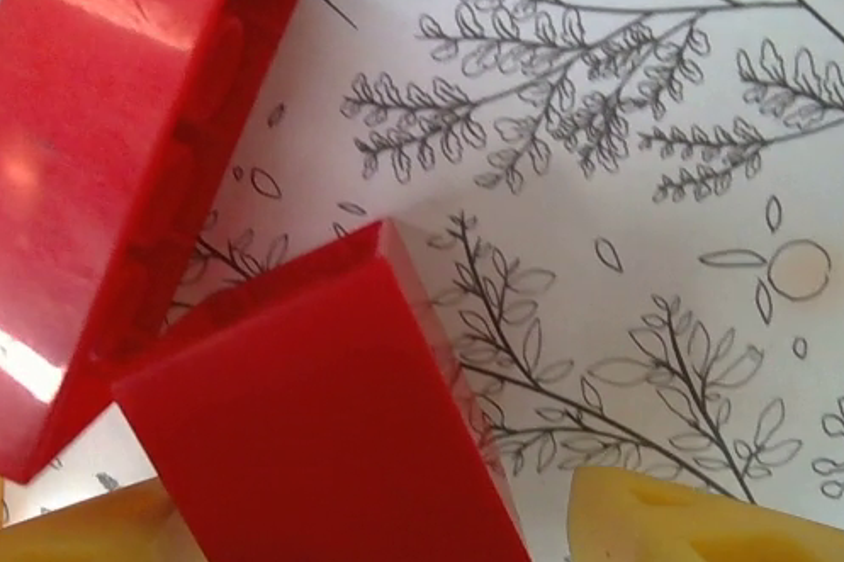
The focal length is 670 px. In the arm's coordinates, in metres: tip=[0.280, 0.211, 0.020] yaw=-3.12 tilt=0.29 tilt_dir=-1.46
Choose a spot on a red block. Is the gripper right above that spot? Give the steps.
Red block: at (320, 437)
Where the gripper would land: (393, 501)
Gap right in the image ≈ -0.007 m
Gap up in the image ≈ 0.020 m
Image right, in the arm's axes = (cos(yaw), sin(yaw)) = (cos(-3.12), sin(-3.12)) = (-1.000, -0.022)
Image up, in the arm's axes = (-sin(yaw), cos(yaw)) = (0.022, -1.000)
Move = gap right × image right + gap up × image up = -0.007 × (-1.000, -0.022) + 0.020 × (0.022, -1.000) = (0.007, -0.020) m
New position = tip + move = (0.280, 0.211) + (0.007, -0.020) = (0.287, 0.191) m
Distance to move = √(0.007² + (-0.020)²) = 0.021 m
Lined up (within 0.02 m)? 0.021 ≥ 0.02, so no
